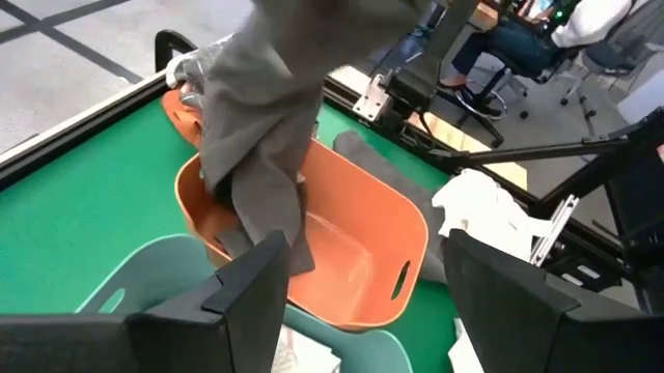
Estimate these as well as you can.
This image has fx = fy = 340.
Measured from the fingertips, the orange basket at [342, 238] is 41.4 cm away.
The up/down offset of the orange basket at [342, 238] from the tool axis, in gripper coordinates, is 19.3 cm down.
